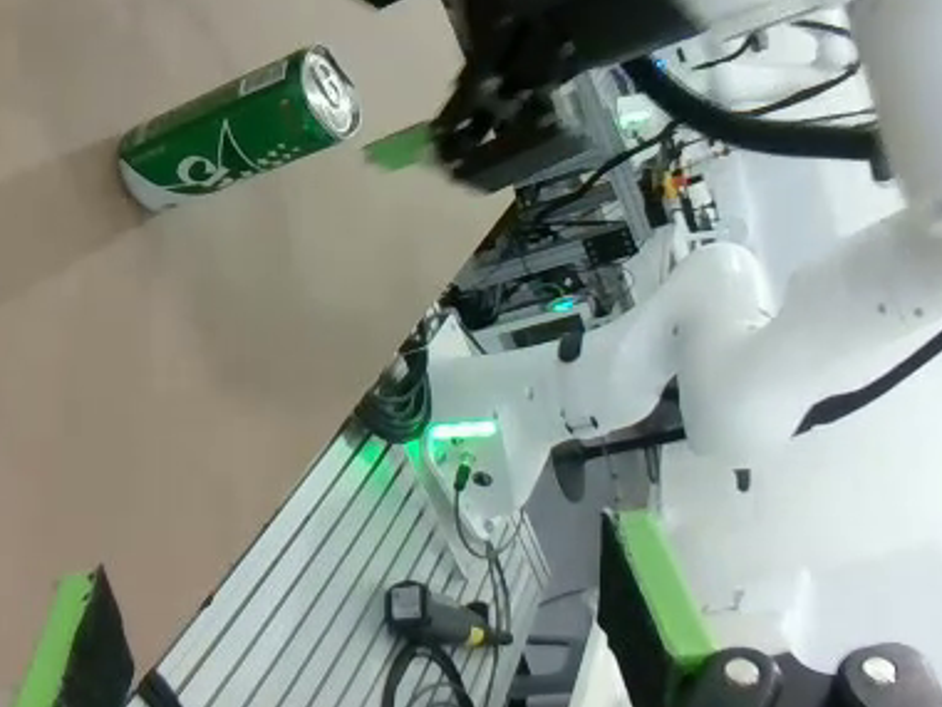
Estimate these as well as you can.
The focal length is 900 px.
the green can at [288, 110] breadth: 4.7 centimetres
